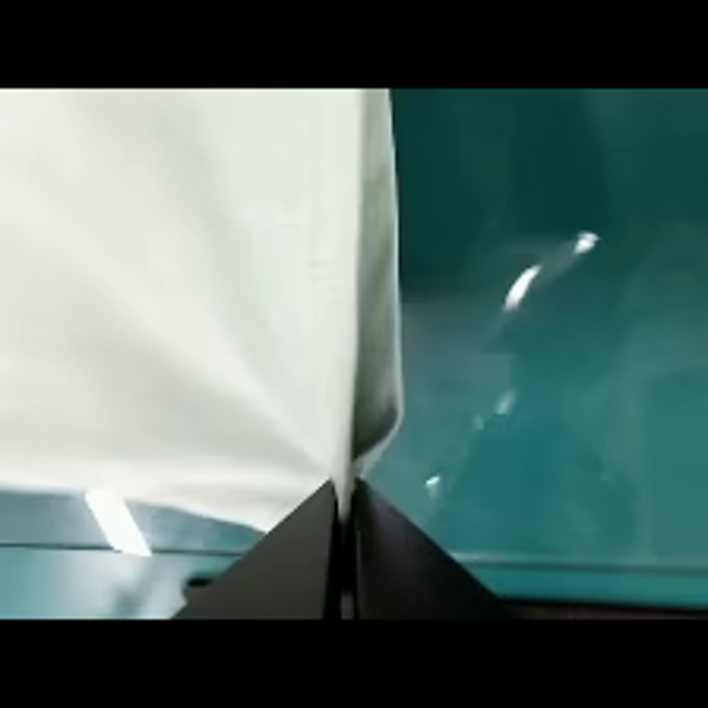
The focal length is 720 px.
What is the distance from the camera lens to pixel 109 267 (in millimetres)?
257

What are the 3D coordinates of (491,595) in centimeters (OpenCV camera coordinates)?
(2.8, 3.0, 10.9)

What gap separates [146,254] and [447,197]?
0.103 meters

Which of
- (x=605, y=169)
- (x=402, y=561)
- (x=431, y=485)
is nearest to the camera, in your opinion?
(x=402, y=561)

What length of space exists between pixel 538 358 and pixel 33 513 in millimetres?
272

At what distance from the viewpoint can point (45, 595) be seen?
1.400 feet

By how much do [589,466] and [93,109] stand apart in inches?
7.97

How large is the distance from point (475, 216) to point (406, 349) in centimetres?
5.4

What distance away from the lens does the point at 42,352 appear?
29.1cm

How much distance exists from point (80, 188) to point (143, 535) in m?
0.185

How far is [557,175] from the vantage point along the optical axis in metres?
0.197

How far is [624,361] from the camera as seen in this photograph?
0.226 metres

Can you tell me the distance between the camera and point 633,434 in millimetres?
242

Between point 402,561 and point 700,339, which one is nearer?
point 402,561

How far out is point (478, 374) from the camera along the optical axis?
0.245 metres

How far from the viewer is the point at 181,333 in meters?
0.264

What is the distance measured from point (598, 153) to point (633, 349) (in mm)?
63

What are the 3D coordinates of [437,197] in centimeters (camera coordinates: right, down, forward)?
(3.8, -5.7, 21.0)

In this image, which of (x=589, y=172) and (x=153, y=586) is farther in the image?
(x=153, y=586)

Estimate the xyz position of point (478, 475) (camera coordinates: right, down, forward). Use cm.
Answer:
(6.5, 3.1, 27.4)

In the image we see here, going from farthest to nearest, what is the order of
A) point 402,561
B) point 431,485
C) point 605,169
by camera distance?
point 431,485
point 605,169
point 402,561

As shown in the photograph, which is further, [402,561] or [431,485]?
[431,485]

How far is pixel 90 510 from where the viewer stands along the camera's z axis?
0.363 m
